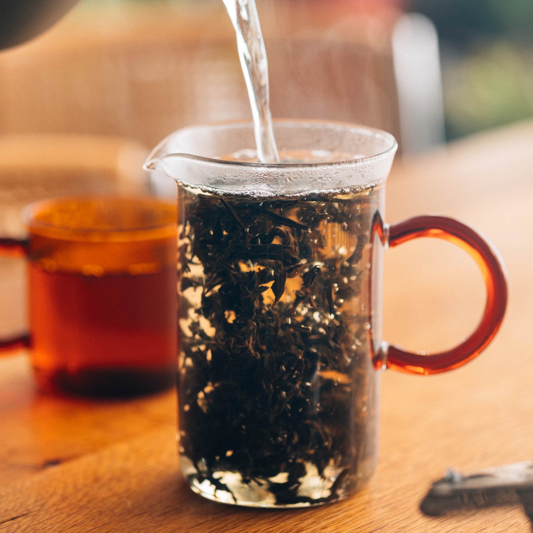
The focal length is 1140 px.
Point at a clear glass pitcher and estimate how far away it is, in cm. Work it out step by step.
Location: (293, 307)
Opposite edges: (284, 505), (298, 123)
Span in pixels = sqrt((298 - 284)^2 + (505 - 123)^2) = 382 px
Real span ≈ 14.3 cm
Distance from the camera = focal length * real span / span in pixels = 1140 * 14.3 / 382 = 42.7 cm
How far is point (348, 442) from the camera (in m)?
0.441
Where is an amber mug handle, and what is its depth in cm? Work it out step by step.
Location: (491, 285)
Opposite edges: (442, 371), (456, 220)
Span in pixels = sqrt((456 - 442)^2 + (371 - 220)^2) = 152 px
Real span ≈ 6.0 cm
Distance from the camera = focal length * real span / span in pixels = 1140 * 6.0 / 152 = 45.0 cm
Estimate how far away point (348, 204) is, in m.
0.421
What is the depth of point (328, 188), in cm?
41.3
